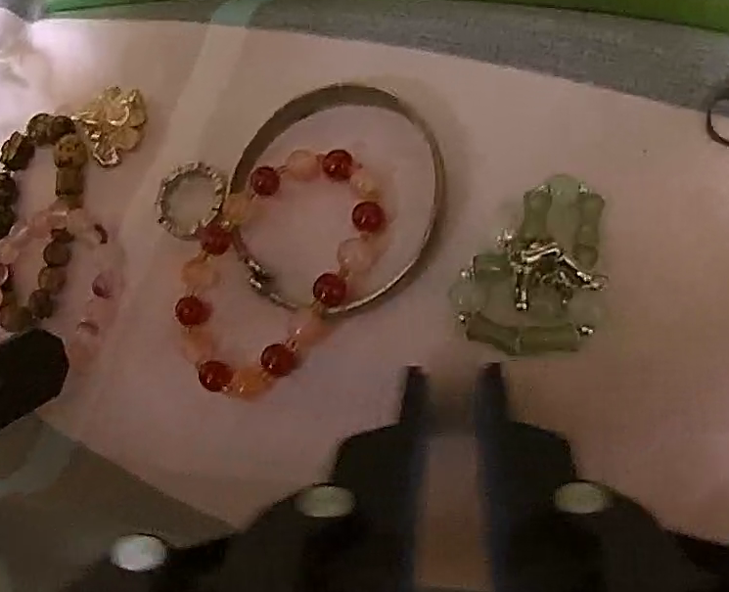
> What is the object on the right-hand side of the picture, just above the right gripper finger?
It is a piece of green beaded jewellery with silver-coloured parts, which appears to be a bracelet.
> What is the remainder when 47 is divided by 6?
The remainder is 5.
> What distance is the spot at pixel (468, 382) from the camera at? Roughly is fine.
13 cm or so.
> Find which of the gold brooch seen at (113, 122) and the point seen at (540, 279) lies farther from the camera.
The gold brooch, by depth.
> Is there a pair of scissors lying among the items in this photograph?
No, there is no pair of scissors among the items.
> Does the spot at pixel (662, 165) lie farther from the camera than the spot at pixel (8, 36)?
no
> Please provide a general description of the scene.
Several pieces of jewellery, including beaded bracelets and a metal bangle, are spread out on a pale pinkish surface. The dark jaws of a gripper extend into view from the bottom of the picture. The lighting is rather dim, and the image is slightly blurred.
